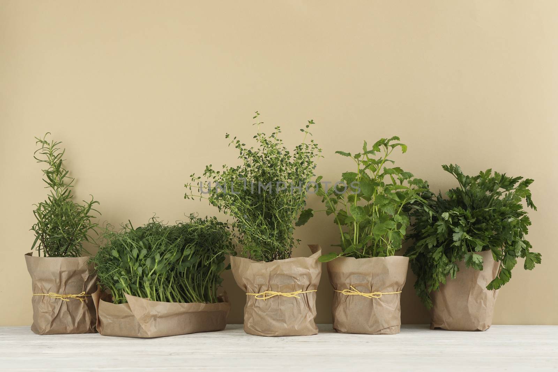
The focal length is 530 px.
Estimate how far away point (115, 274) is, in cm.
82.9
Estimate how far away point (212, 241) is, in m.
0.899
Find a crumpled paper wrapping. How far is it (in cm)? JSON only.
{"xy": [158, 317], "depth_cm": 83.0}
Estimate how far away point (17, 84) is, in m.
1.016
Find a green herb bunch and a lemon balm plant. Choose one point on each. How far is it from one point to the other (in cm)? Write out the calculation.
Green herb bunch: pixel (262, 192), depth ≈ 86.3 cm
Lemon balm plant: pixel (369, 238), depth ≈ 85.6 cm
Difference across the image ≈ 19.0 cm
Depth difference = 86.3 - 85.6 = 0.7 cm
Straight-line distance = sqrt(difference across the image^2 + depth difference^2) = sqrt(19.0^2 + 0.7^2) = 19.0 cm
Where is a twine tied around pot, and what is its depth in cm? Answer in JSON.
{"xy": [274, 293], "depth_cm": 83.0}
